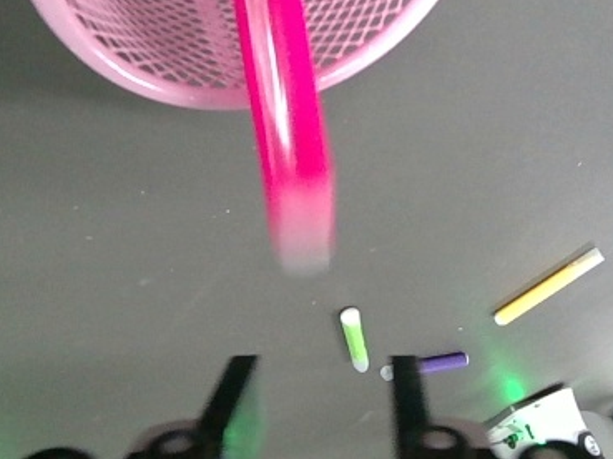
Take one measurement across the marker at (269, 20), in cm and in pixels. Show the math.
Real size ≈ 1.2 cm
Edge pixels: (238, 25), (304, 15)
Size in pixels = √((304 − 238)² + (25 − 15)²) = 67 px
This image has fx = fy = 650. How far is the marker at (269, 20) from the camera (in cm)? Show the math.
Depth = focal length × real size ÷ size in pixels = 650 × 1.2 ÷ 67 = 11.6 cm
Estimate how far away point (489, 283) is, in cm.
60.1
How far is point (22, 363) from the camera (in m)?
0.381
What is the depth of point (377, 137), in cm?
34.8
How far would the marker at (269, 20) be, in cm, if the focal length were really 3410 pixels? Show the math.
Depth = focal length × real size ÷ size in pixels = 3410 × 1.2 ÷ 67 = 61.1 cm
